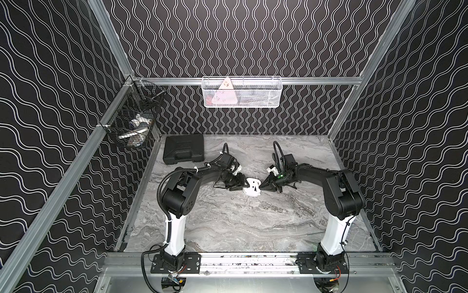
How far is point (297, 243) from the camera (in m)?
0.815
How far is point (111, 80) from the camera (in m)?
0.817
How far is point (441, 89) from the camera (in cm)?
58.2
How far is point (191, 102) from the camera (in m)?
1.084
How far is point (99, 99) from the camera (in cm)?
73.7
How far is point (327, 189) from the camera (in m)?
0.542
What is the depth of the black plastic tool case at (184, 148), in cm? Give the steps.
True size ≈ 24.1 cm
Edges: (163, 150), (204, 147)
Apparent size = √((204 - 163)² + (150 - 147)²) = 41 px
Focal length ≈ 180 px
Depth = focal length · true size / apparent size = 180 · 24.1 / 41 = 105.8 cm
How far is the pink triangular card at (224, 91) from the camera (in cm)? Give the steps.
True size ≈ 12.2 cm
Edges: (224, 78), (224, 104)
Apparent size = 104 - 78 = 26 px
Depth = focal length · true size / apparent size = 180 · 12.2 / 26 = 84.5 cm
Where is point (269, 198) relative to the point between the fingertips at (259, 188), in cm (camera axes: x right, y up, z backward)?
5.5, -5.1, -1.4
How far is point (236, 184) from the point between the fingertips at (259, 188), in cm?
13.7
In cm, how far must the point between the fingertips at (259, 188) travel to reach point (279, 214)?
15.7
